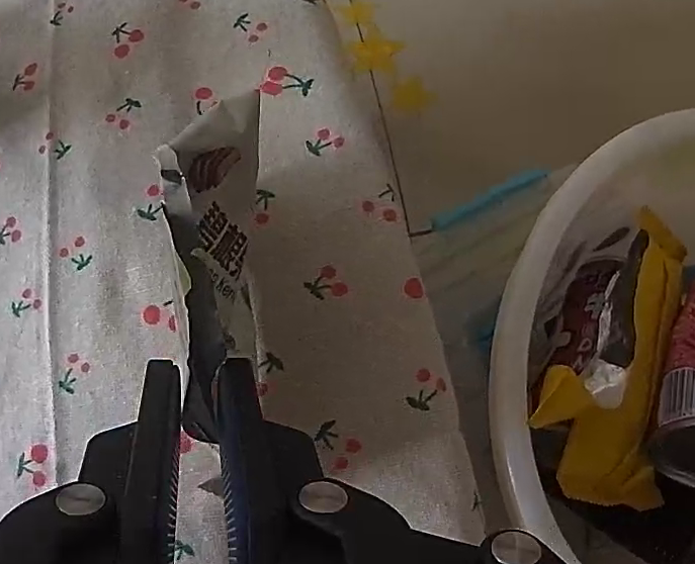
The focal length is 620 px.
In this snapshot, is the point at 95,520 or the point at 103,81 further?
the point at 103,81

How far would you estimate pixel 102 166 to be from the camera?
0.20 m

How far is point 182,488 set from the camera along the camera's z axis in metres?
0.16

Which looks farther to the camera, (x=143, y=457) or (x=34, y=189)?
(x=34, y=189)

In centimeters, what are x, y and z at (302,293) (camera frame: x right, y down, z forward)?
(-1.3, 0.3, 18.6)

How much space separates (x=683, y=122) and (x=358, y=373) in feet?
0.48

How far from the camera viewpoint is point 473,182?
529 mm

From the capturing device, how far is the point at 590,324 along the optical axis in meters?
0.25

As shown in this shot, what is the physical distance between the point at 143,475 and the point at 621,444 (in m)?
0.20

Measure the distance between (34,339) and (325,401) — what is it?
0.10 metres

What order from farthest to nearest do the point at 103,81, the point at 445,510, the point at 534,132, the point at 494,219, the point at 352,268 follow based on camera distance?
the point at 534,132 > the point at 494,219 > the point at 103,81 > the point at 352,268 > the point at 445,510

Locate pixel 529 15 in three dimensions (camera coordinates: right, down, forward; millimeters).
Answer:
(194, -256, 568)

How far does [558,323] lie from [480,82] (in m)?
0.35

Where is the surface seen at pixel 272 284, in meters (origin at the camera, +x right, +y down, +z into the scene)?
(-0.022, 0.001, 0.187)

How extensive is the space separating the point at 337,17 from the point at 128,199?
46.4 cm

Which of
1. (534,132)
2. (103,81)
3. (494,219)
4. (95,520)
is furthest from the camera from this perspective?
(534,132)

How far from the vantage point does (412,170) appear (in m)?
0.54

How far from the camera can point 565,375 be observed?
0.18 metres

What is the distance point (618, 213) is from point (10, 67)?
25.7 centimetres

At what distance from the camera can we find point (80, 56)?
213 mm

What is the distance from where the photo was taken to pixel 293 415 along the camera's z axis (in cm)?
17.6

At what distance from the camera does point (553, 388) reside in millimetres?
178
